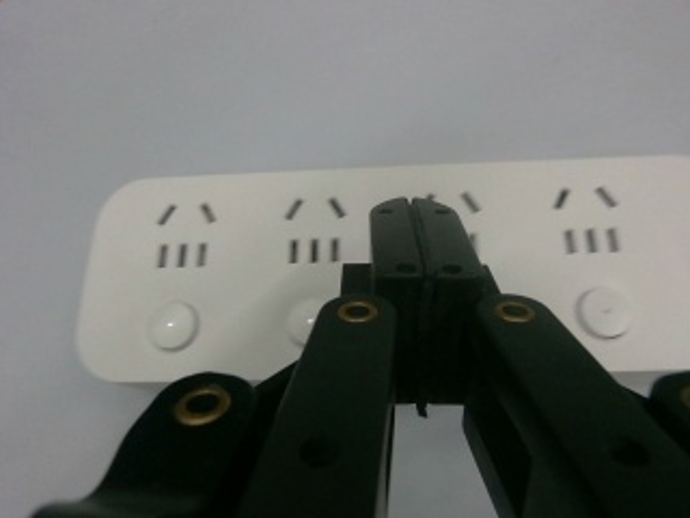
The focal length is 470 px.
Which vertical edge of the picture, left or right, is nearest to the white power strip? right
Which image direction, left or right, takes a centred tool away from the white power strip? left
